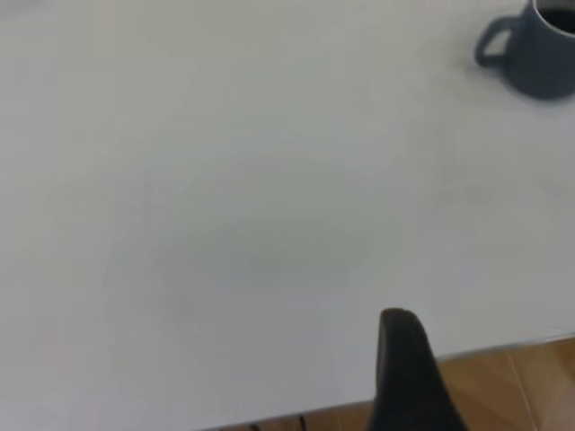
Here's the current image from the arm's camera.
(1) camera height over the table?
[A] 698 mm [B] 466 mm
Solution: B
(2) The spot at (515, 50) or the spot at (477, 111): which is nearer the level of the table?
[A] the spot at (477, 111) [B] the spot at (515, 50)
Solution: A
